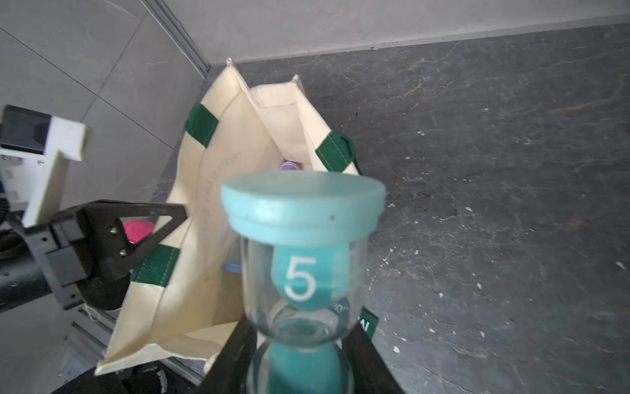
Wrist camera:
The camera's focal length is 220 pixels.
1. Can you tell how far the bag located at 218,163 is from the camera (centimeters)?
30.9 centimetres.
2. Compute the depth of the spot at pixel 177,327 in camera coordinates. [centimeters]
25.4 centimetres.
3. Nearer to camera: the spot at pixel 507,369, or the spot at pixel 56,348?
The spot at pixel 507,369.
